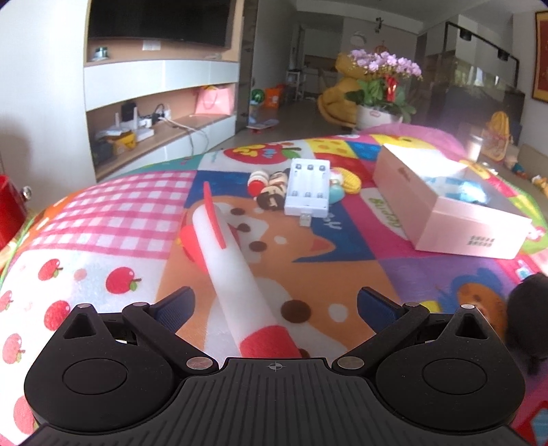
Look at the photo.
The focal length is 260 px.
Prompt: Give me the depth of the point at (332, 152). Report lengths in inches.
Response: 18.4 in from the camera.

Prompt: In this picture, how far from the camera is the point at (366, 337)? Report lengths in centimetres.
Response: It's 16.0 cm away.

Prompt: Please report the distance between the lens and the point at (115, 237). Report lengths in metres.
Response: Depth: 0.216 m.

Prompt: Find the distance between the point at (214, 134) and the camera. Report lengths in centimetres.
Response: Around 190.1 cm.

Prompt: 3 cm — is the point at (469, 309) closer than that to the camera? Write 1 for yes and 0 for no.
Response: 0

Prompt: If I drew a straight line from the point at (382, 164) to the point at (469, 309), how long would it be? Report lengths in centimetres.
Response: Straight line: 32.6 cm.

